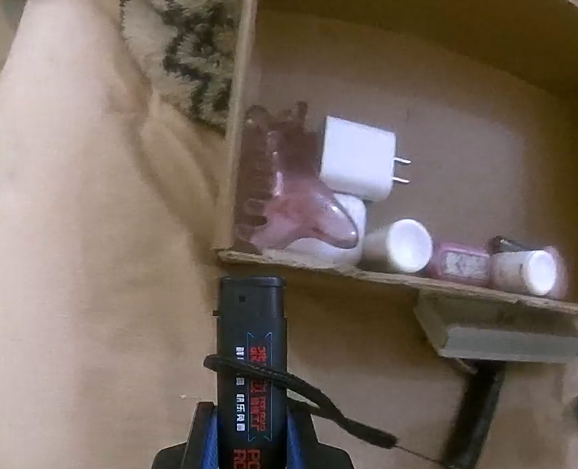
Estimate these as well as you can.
From the lens, the surface at [235, 5] is about 24.0cm away.
The surface at [500, 454] sits 20.5cm from the camera.
The distance from the camera to the surface at [161, 388] is 18.8cm.
The distance between the camera and the surface at [135, 169] comes out to 23.5cm.
Seen from the camera, the surface at [45, 357] lies at a depth of 18.3cm.
The range from the camera to the surface at [401, 253] is 19.9cm.
Along the camera's viewing axis, the surface at [0, 65] is 67.7cm out.
As the crow flies, the surface at [500, 454] to the surface at [45, 357] is 27.5cm.
